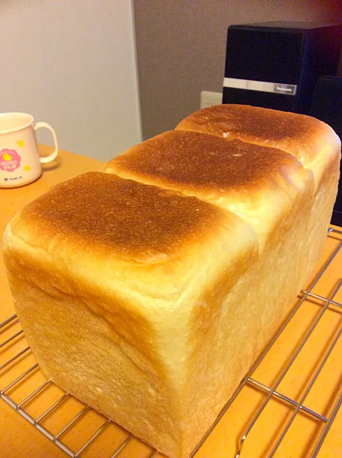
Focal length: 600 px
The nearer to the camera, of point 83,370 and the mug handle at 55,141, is point 83,370.
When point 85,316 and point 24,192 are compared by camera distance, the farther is point 24,192.
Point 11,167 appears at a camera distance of 71.6 cm.
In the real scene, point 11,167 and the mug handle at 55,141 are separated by 7.9 cm, point to point.
